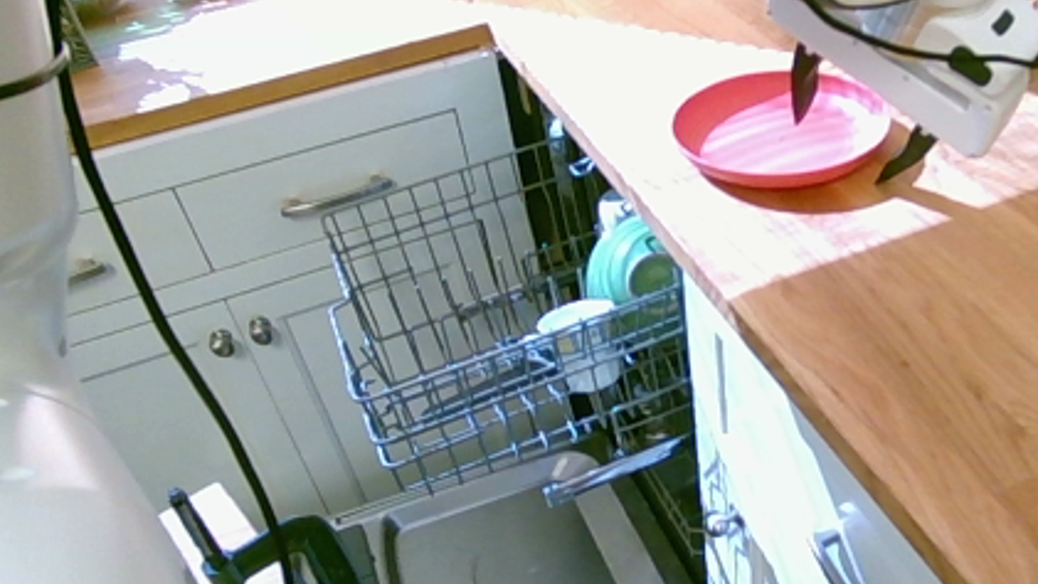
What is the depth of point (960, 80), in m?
0.646
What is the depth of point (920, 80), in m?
0.683
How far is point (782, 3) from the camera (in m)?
0.721
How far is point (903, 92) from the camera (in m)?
0.702
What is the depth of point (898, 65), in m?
0.687
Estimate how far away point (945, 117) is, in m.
0.692
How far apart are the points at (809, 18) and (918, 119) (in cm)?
11.0
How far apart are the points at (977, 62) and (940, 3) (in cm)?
4.7
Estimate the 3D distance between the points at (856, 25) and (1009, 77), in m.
0.123
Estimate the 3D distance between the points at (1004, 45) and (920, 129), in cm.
11.3
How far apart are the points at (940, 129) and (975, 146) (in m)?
0.028
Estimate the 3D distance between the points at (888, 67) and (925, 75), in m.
0.029
